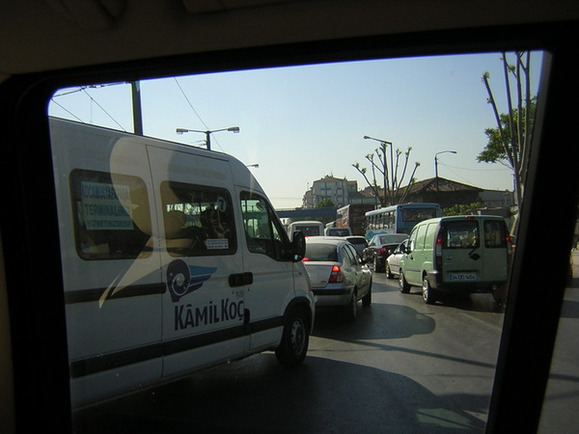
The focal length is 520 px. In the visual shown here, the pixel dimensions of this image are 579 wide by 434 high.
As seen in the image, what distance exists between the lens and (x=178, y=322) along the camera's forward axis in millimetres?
4258

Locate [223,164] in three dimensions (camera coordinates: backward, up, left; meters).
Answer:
(-5.11, 0.52, 0.65)

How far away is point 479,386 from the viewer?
196 inches

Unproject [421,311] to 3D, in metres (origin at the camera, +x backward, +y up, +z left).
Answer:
(-9.86, -1.81, -2.50)

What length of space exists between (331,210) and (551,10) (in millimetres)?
13592

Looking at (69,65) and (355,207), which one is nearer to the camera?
(69,65)

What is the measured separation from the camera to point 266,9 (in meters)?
2.43

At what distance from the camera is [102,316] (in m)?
3.66

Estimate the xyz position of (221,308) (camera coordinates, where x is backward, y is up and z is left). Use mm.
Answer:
(-4746, -835, 623)

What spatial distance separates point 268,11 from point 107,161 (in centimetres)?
200

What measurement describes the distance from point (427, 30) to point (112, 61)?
5.45ft

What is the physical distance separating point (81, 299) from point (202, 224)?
56.8 inches

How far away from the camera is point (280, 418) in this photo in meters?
4.33

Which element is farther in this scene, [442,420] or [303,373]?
[303,373]

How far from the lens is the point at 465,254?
358 inches

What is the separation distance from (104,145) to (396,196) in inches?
161

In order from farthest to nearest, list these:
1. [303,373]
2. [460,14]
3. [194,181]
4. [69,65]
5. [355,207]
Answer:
1. [355,207]
2. [303,373]
3. [194,181]
4. [69,65]
5. [460,14]

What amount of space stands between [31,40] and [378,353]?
537 centimetres

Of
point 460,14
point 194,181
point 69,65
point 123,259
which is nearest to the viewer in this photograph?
point 460,14

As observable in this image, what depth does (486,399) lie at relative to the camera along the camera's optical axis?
448 cm

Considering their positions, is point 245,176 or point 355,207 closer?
point 245,176

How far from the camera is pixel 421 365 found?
5965 millimetres

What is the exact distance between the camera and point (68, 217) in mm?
3516
